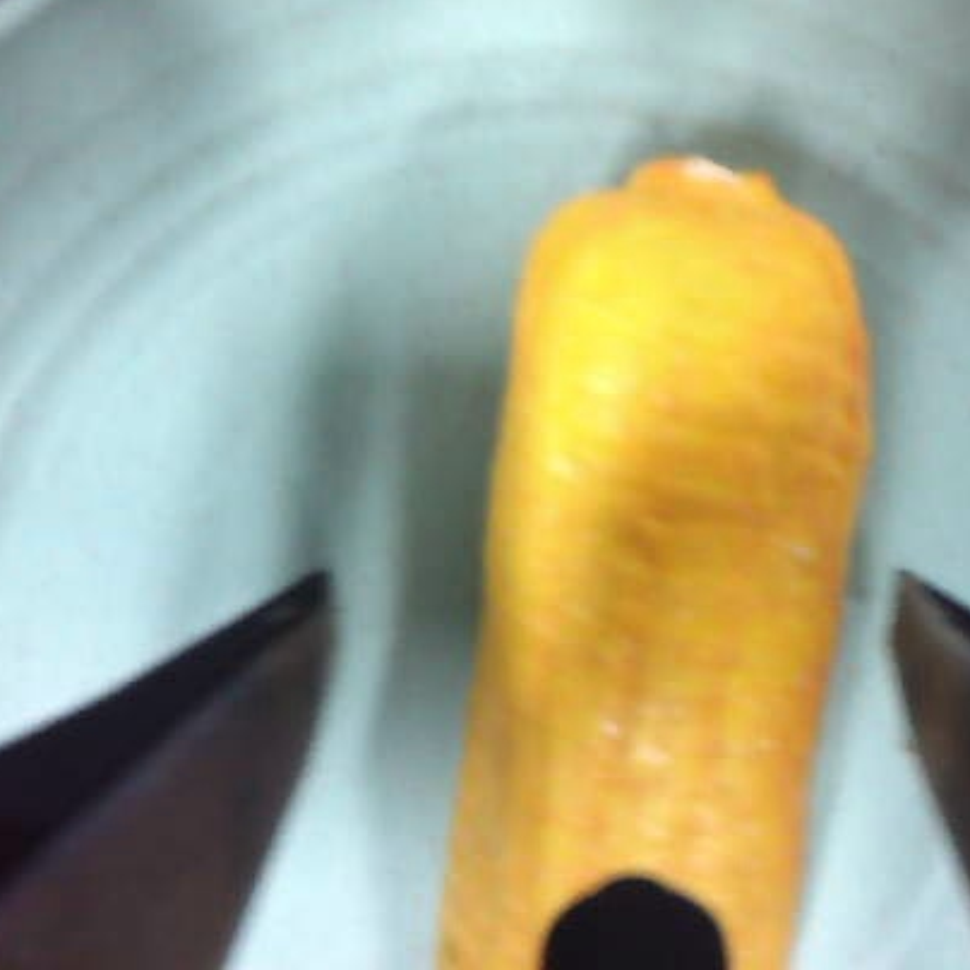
finger alignment to the yellow corn cob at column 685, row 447 (cm; use signs: + is right and up): (1, 3)
lateral gap from the fingertips to the plate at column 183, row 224 (cm; positive means right): -5
required vertical end effector shift to the plate, wrist frame (cm; count up as positive): 4
